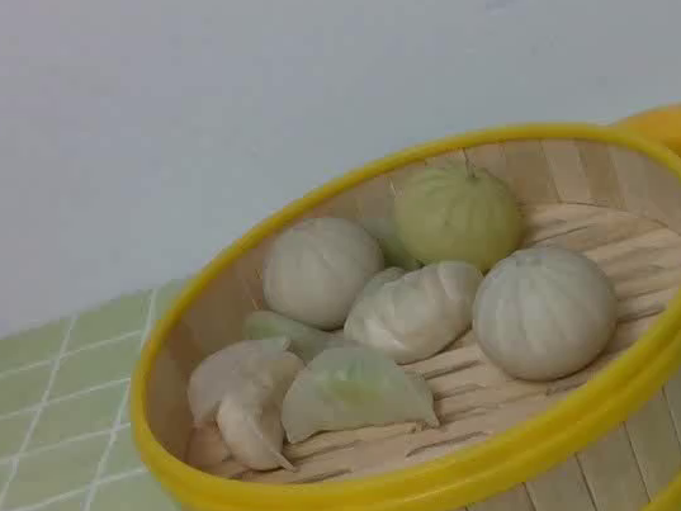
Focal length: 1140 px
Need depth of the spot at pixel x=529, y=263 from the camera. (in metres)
0.400

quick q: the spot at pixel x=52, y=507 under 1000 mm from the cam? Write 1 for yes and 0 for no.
1

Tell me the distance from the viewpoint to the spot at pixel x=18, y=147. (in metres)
0.592

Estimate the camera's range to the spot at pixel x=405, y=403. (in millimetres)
406

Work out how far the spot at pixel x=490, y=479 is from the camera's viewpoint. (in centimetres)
31.4

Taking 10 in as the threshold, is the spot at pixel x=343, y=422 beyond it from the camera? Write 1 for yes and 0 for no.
1

